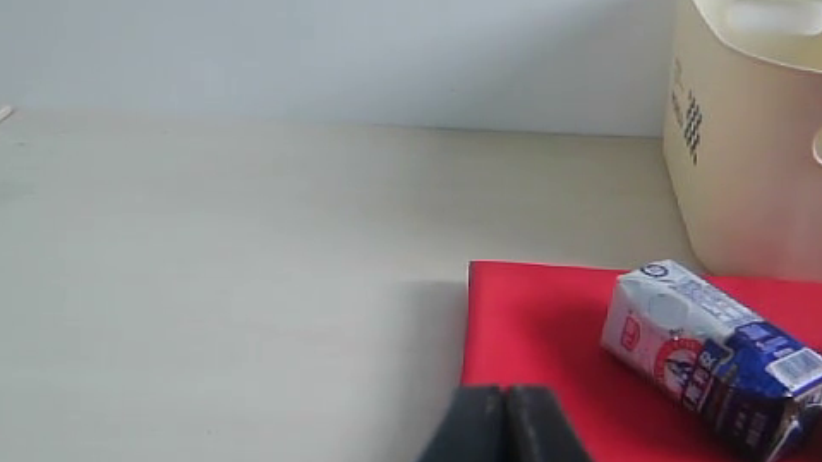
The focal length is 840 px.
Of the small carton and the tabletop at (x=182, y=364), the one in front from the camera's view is the small carton.
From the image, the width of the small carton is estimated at 5.3 cm.
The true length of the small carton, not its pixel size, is 10.6 cm.
